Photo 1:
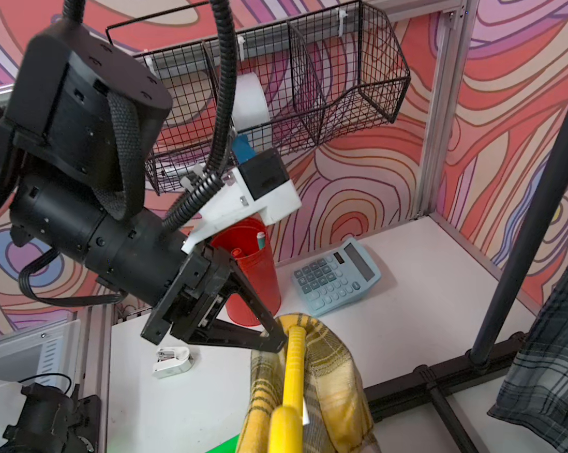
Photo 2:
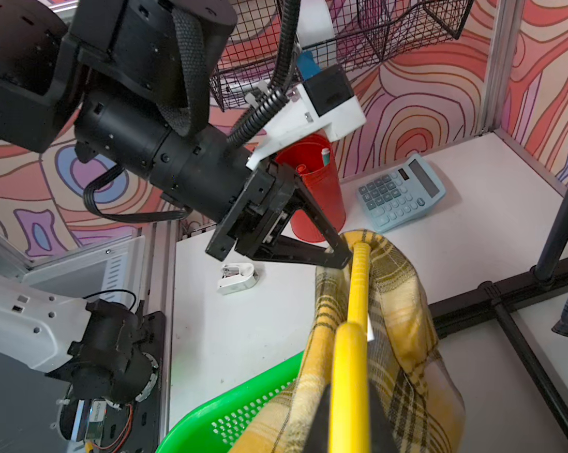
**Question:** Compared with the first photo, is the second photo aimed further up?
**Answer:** No.

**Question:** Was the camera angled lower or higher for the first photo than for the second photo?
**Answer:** Higher.

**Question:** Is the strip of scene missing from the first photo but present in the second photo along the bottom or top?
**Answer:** Bottom.

